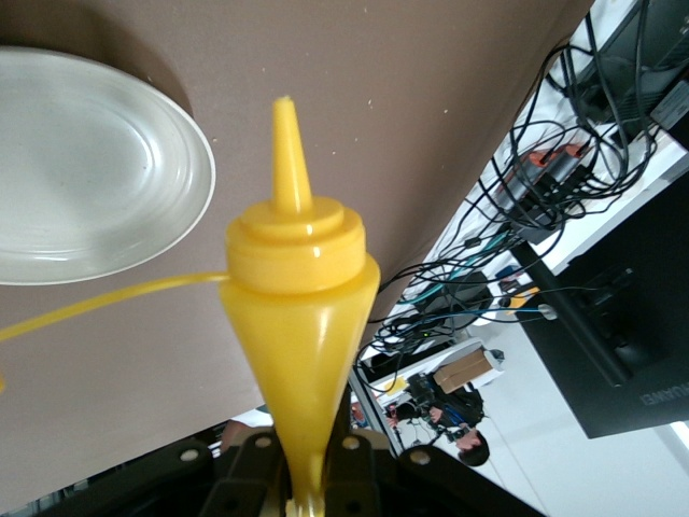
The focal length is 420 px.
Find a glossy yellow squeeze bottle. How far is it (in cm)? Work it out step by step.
Position in the image: (297, 295)
Edge pixels: (234, 330), (379, 278)
Apparent size = √((379 − 234)² + (330 − 278)²) = 154 px
True size ≈ 4.2 cm
Distance = focal length × true size ÷ apparent size = 420 × 4.2 ÷ 154 = 11.5 cm
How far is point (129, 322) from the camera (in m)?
0.480
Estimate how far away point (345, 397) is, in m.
0.144
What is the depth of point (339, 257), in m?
0.108
